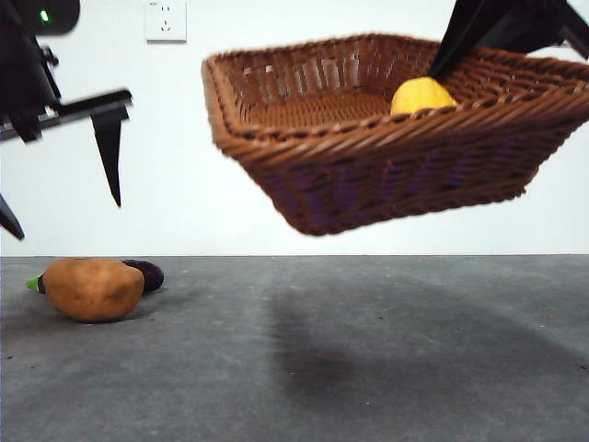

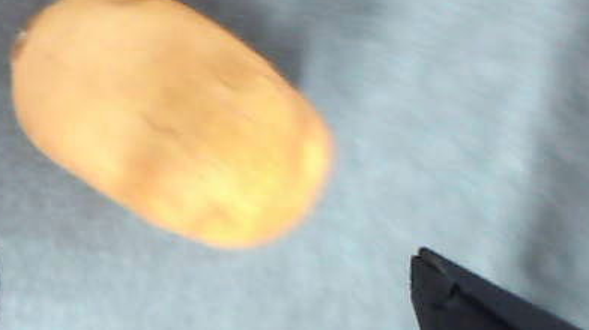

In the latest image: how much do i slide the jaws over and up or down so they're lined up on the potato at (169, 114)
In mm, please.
9 mm left, 18 mm up
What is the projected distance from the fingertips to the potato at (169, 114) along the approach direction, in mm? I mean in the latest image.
44 mm
